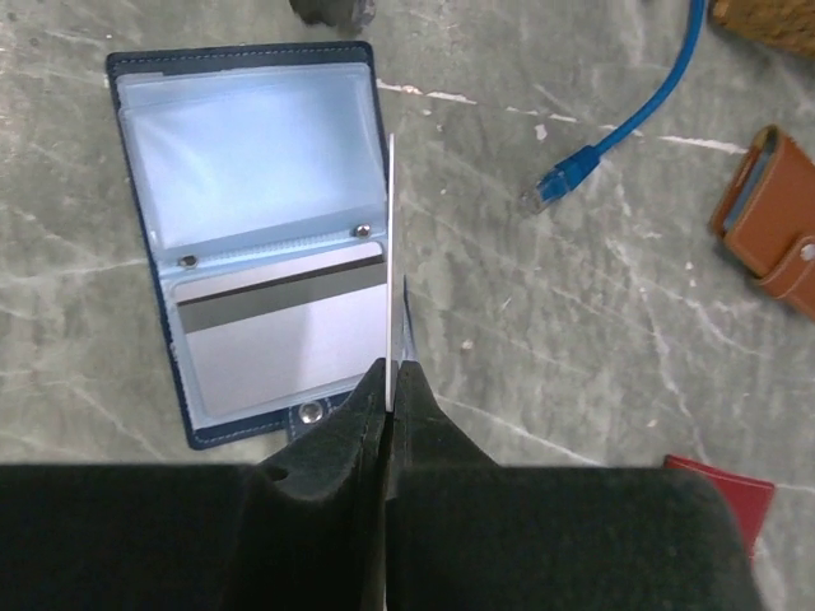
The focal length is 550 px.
left/right distance from the fingertips to the card holder at (791,225)
A. 22.0 centimeters left
B. 22.0 centimeters right
B
With 33 centimeters more along my pointing direction, would I still be short of the card holder at (791,225)?
A. Yes
B. No
B
